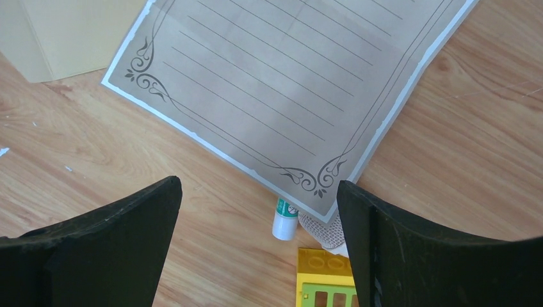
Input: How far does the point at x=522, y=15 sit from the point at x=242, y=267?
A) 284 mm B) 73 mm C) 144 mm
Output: A
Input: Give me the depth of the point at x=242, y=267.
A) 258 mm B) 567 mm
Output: A
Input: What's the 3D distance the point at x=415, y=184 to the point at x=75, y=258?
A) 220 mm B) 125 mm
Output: A
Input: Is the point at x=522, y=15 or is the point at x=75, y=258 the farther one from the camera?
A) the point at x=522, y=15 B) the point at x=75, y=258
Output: A
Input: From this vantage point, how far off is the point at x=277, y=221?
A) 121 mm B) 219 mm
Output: B
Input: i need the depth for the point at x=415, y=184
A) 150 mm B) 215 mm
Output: B
